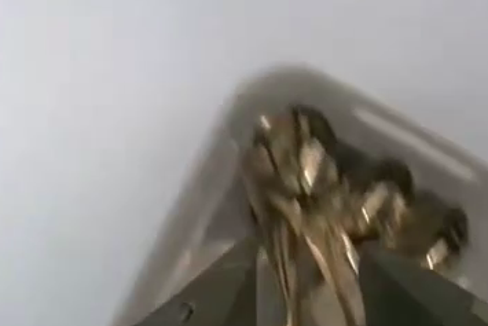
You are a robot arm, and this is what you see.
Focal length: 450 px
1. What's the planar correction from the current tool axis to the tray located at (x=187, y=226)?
The sideways and vertical offset from the gripper's axis to the tray located at (x=187, y=226) is 55 mm left and 48 mm down.
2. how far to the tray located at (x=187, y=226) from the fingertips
The gap from the gripper tips to the tray located at (x=187, y=226) is around 139 mm.
